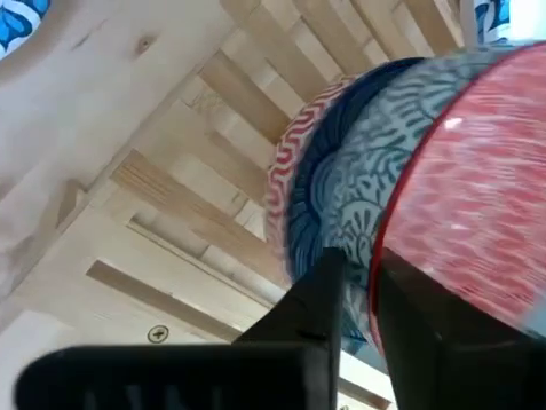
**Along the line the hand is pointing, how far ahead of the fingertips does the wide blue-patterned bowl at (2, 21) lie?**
Approximately 13.6 cm

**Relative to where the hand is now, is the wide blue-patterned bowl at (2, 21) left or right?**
Left

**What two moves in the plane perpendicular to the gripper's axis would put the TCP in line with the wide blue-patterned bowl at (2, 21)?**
Left by 19.5 cm / up by 7.9 cm

